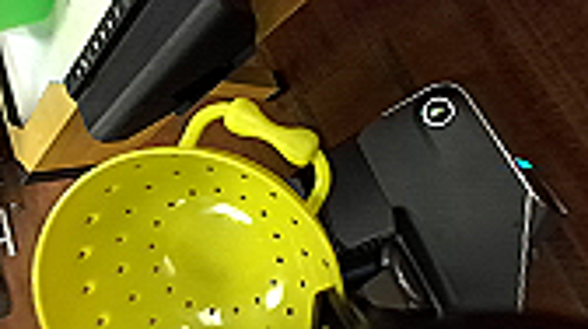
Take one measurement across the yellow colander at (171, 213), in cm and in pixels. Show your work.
True size ≈ 12.7 cm
Opposite edges: (54, 213), (313, 213)
Size in pixels = 313 - 54 = 259 px
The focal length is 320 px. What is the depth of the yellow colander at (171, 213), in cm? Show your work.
Distance = focal length · true size / size in pixels = 320 · 12.7 / 259 = 15.7 cm
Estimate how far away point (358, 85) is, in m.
0.96
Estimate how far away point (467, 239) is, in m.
0.57
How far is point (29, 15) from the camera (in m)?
0.39
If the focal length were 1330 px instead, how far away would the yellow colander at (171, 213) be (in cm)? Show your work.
Distance = focal length · true size / size in pixels = 1330 · 12.7 / 259 = 65.2 cm
